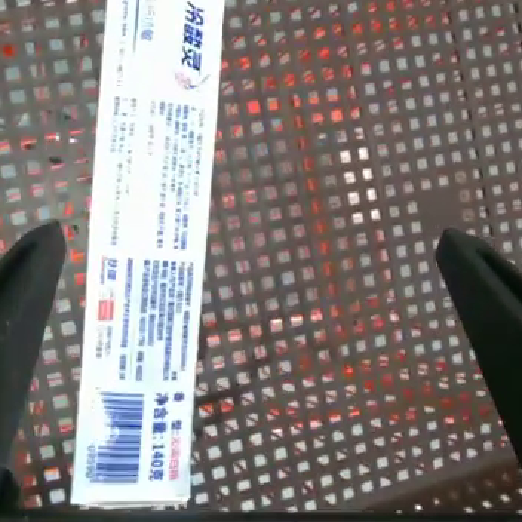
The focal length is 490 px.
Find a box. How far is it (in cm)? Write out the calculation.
Position in the image: (146, 240)
Opposite edges: (89, 242), (204, 251)
Size in the image = √((204 − 89)² + (251 − 242)²) = 115 px
Physical size ≈ 4.1 cm
Distance from the camera = focal length × physical size / size in the image = 490 × 4.1 / 115 = 17.5 cm
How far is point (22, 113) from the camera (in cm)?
22.7
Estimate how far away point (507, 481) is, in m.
0.263
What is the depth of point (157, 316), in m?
0.173
